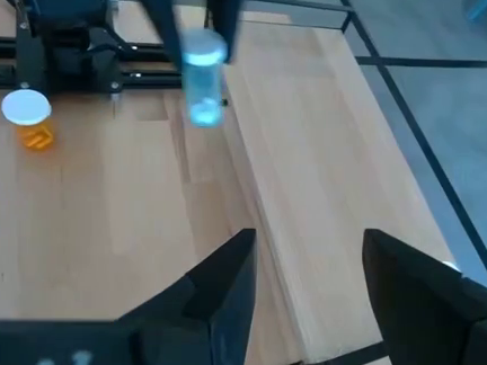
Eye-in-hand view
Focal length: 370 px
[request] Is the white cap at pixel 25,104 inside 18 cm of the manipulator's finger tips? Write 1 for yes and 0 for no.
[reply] 0
